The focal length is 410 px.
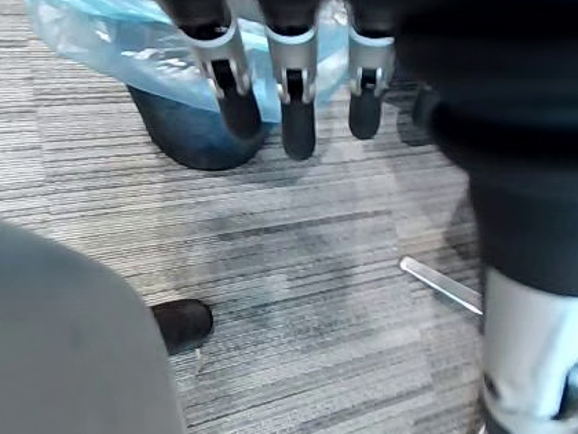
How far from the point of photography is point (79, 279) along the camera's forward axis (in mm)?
168

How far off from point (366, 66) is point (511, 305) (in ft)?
0.305

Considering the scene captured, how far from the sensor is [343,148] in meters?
0.651

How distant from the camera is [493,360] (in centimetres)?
7.0

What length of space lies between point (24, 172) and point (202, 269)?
24.0cm

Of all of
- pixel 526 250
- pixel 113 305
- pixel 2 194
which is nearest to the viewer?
pixel 526 250

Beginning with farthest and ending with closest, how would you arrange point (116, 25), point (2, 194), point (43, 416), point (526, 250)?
point (2, 194), point (116, 25), point (43, 416), point (526, 250)

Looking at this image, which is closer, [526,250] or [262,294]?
[526,250]

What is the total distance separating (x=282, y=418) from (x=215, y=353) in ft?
0.405

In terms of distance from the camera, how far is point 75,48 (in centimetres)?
30.8

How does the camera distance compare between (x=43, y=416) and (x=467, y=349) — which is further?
(x=467, y=349)

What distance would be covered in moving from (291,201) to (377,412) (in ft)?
1.067

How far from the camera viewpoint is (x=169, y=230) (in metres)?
0.567

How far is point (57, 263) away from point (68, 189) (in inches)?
17.15

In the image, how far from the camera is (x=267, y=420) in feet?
1.777

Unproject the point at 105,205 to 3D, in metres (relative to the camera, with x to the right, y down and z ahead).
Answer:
(-0.229, -0.013, 0.559)

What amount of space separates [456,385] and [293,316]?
0.907 feet

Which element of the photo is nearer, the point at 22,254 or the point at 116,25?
the point at 22,254

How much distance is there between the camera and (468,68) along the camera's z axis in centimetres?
4.9

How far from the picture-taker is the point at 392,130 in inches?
26.66

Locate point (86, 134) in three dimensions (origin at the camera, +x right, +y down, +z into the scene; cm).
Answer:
(-25.7, -10.6, 57.3)

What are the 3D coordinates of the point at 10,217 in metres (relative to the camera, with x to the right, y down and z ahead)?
(-0.325, 0.001, 0.536)

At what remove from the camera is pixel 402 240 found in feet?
2.091
